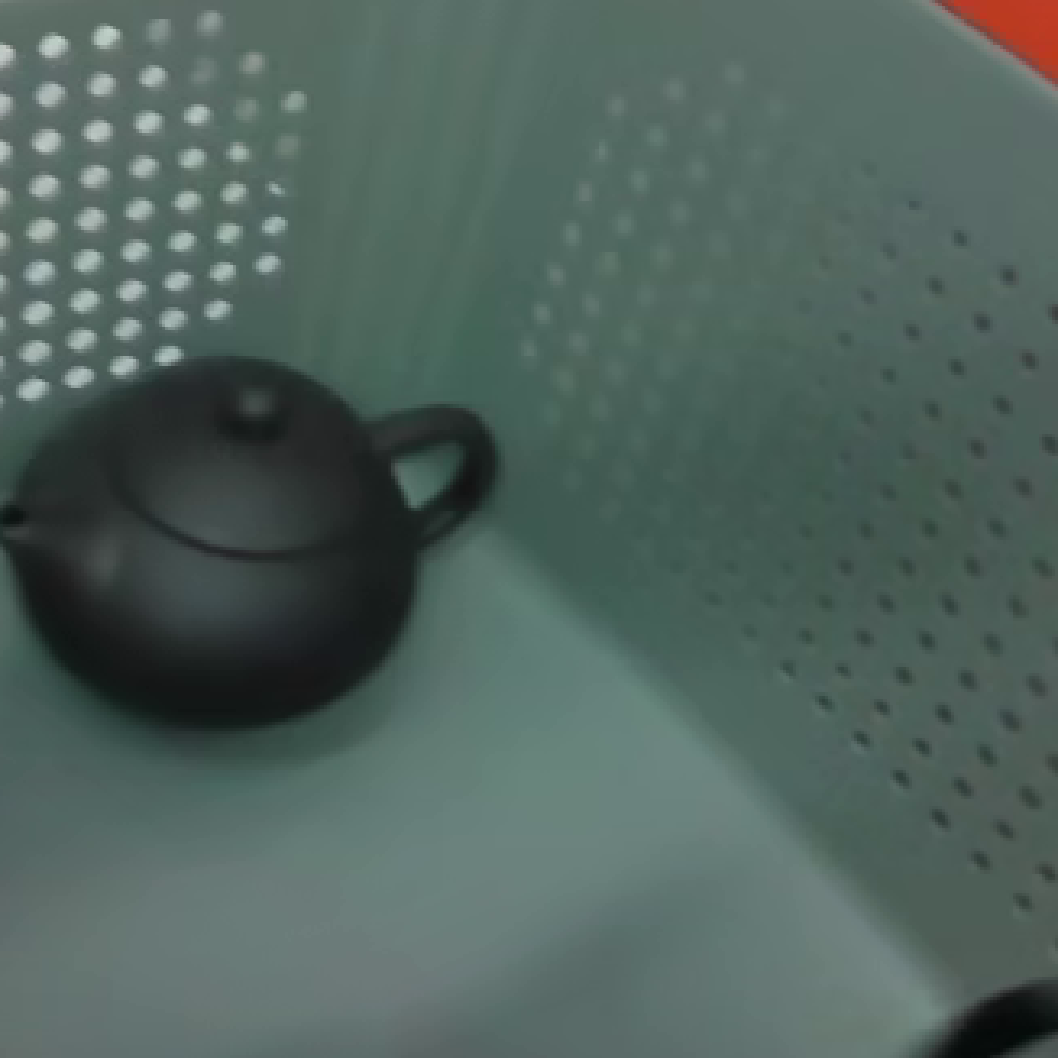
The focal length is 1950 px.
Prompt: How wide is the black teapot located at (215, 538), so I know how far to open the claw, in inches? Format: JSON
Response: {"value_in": 3.0}

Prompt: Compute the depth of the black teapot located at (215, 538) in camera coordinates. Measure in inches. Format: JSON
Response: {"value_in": 14.3}

